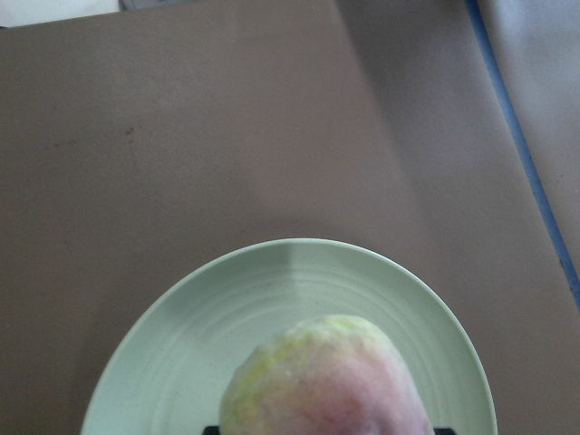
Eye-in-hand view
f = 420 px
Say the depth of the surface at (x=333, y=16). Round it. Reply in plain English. The z-distance from the camera to the surface at (x=333, y=16) is 31cm.
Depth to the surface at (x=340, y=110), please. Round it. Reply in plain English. The surface at (x=340, y=110) is at a depth of 29cm.
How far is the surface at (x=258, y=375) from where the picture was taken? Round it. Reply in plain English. From the viewpoint of this photo, the surface at (x=258, y=375) is 19cm away.
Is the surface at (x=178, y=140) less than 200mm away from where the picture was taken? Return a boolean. False
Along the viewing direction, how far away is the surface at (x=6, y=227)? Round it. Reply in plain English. The surface at (x=6, y=227) appears at a camera distance of 23cm.
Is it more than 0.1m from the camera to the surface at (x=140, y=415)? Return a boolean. True
